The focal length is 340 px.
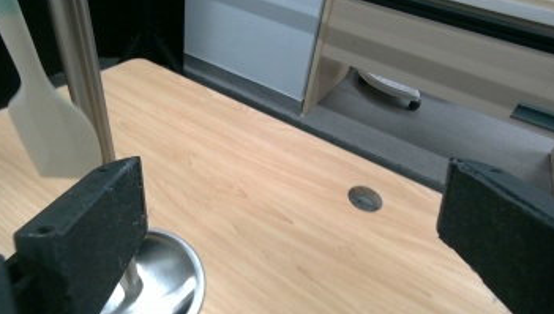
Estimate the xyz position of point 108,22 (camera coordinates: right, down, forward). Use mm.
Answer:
(-807, -641, 1580)

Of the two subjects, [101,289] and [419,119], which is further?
[419,119]

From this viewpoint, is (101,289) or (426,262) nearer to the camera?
(101,289)

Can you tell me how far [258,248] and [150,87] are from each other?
39.2 centimetres

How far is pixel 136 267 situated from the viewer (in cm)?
33.5

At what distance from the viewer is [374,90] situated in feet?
6.519

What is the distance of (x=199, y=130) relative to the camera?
1.821 feet

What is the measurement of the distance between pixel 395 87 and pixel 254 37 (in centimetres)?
78.5

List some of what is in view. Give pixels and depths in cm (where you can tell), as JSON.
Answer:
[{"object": "stand", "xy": [78, 71], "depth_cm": 18.1}, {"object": "spatula", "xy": [40, 109]}]

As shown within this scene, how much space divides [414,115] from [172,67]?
49.60 inches

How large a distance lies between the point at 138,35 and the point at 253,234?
138.2 cm

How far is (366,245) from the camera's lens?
431mm

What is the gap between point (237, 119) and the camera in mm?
593

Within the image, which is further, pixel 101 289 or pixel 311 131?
pixel 311 131

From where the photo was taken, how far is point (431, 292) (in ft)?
1.294

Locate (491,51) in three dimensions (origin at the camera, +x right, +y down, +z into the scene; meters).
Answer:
(0.738, -0.365, 1.199)

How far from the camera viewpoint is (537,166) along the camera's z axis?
1651 mm

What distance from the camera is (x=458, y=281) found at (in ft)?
1.348
